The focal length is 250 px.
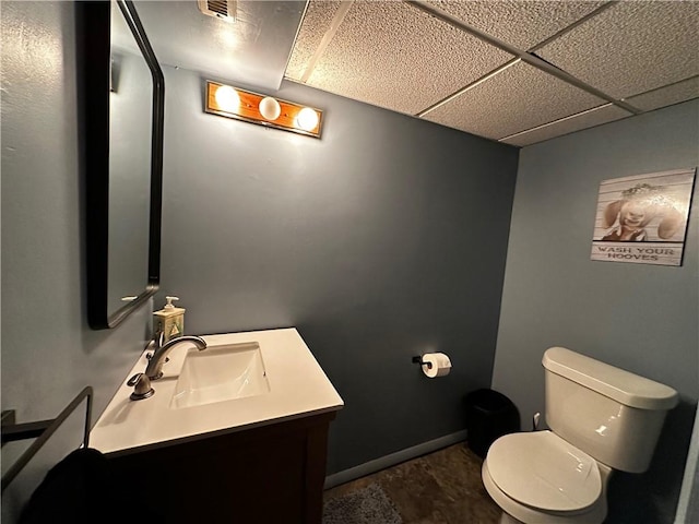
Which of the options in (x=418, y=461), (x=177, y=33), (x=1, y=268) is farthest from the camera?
(x=418, y=461)

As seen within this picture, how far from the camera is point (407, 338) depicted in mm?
1680

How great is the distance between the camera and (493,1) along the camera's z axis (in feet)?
2.52

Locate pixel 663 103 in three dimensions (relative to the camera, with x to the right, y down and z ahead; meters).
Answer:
(1.53, -0.77, 1.23)

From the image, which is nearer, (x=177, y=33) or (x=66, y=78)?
(x=66, y=78)

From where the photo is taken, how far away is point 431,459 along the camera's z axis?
1.78 meters

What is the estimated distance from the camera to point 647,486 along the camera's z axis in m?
1.25

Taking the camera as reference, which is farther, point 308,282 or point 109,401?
point 308,282

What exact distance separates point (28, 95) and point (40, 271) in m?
0.29

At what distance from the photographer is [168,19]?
848mm

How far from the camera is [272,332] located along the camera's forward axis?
1306mm

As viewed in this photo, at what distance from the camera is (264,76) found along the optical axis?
113 cm

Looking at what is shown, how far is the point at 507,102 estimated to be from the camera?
1307 millimetres

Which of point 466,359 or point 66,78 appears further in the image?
point 466,359

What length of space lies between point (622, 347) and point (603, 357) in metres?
0.11

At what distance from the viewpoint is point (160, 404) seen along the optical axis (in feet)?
2.56

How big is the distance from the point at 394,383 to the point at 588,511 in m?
0.95

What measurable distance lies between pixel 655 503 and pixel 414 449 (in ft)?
3.84

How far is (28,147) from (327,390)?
91 centimetres

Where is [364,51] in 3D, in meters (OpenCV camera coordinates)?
(0.06, -0.84, 1.01)

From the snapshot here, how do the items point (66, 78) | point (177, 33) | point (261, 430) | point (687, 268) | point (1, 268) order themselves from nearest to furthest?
point (1, 268) → point (66, 78) → point (261, 430) → point (177, 33) → point (687, 268)

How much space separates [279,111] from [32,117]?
933 mm

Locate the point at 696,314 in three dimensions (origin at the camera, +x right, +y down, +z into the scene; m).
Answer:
(1.58, 0.24, 1.15)
